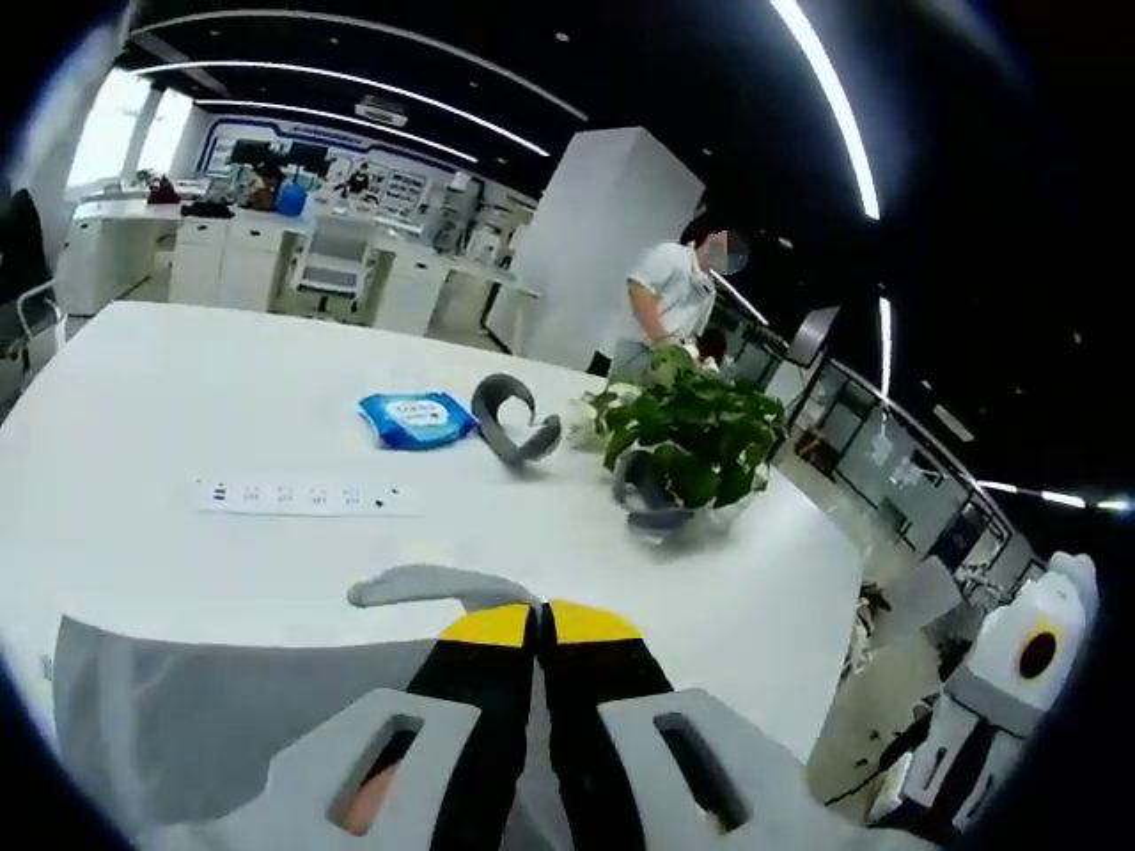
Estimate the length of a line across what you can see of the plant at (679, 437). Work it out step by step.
Physical size ≈ 21.2 cm
Opposite edges: (659, 478), (712, 373)
Size in the image = sqrt((712 - 659)^2 + (478 - 373)^2) = 118 px
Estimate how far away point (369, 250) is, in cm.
205.2
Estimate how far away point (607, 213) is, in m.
2.71
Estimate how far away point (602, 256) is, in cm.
287.8
